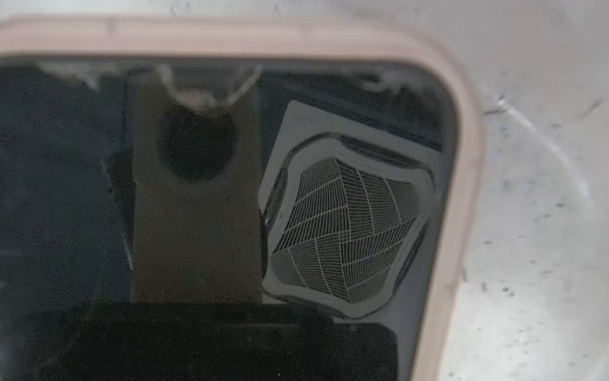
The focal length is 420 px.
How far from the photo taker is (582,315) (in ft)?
0.550

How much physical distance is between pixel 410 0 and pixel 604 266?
10.4 centimetres

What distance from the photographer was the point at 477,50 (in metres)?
0.151

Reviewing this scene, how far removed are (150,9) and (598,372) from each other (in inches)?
7.43

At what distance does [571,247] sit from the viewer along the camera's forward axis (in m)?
0.165

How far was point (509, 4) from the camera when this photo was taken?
151 millimetres

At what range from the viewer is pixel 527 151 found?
0.158 metres

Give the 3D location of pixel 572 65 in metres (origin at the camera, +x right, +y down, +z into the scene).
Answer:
(0.074, -0.031, 0.157)

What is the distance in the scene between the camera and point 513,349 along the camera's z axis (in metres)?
0.165

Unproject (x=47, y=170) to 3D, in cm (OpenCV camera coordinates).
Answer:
(-3.7, -0.3, 5.6)

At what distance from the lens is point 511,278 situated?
0.530 ft

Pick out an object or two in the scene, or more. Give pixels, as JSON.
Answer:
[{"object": "black screen", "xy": [188, 307]}]

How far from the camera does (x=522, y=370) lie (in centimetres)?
16.6
